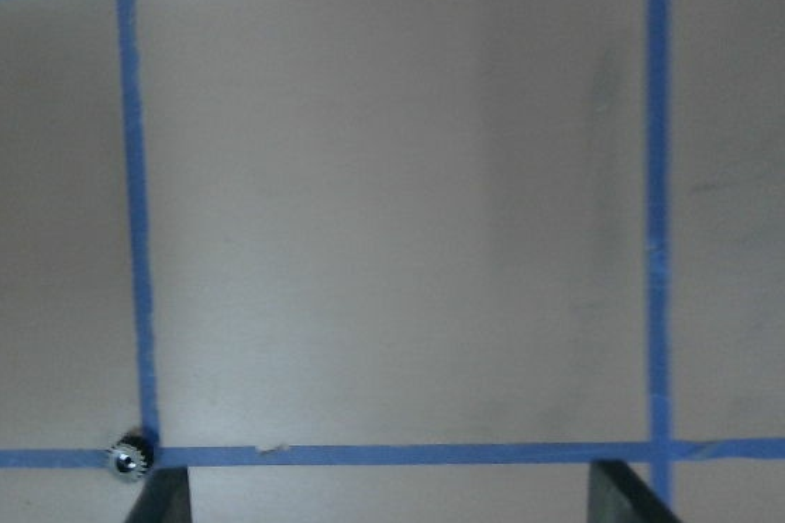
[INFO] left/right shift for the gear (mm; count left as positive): +118
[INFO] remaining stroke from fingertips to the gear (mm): 166
